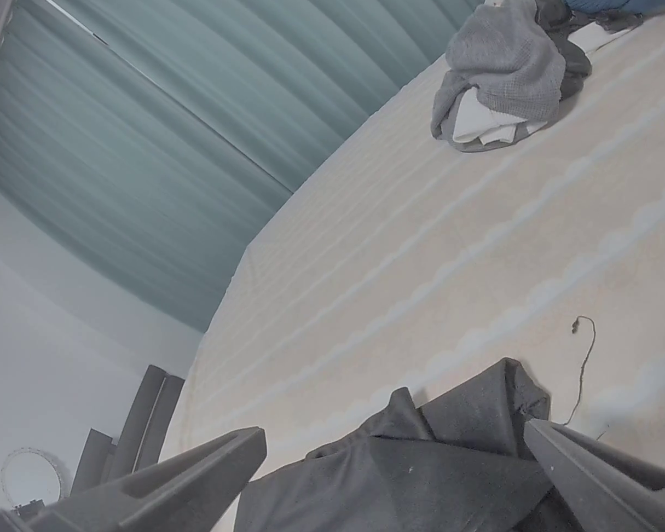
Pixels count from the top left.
Find the depth of point x=200, y=74.
[1] 0.3 meters [2] 1.3 meters [3] 0.6 meters
2
In this picture, how far from the camera is point x=524, y=91? Roughly is fine.
0.2 meters
camera to point x=347, y=119 distance pls
[1] 0.6 meters [2] 1.9 meters [3] 0.9 meters [4] 1.3 meters
4
